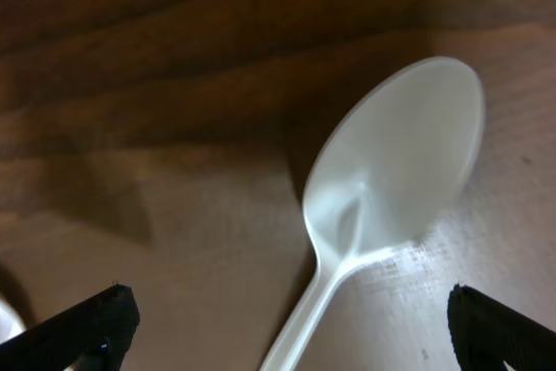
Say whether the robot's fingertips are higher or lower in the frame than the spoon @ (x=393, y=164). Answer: Lower
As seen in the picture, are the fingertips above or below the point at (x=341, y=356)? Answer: Above
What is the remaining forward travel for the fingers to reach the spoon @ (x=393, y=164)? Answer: 0.7 inches
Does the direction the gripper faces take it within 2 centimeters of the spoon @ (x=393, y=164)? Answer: Nope
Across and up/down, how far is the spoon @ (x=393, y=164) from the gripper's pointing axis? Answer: Right by 1.2 inches, up by 1.4 inches
